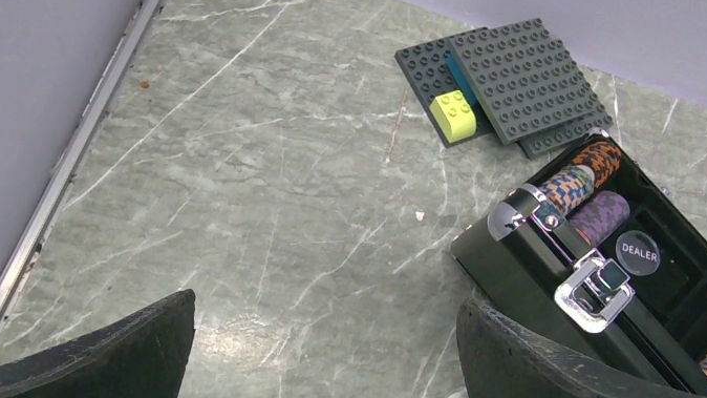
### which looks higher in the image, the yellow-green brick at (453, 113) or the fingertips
The yellow-green brick at (453, 113) is higher in the image.

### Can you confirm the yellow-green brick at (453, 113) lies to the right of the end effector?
Yes.

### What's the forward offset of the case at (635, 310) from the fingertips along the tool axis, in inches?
It's 1.3 inches.

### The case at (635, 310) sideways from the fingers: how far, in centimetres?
14.5 centimetres to the right.

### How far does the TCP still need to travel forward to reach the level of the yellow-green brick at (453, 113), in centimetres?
Looks like 33.0 centimetres.

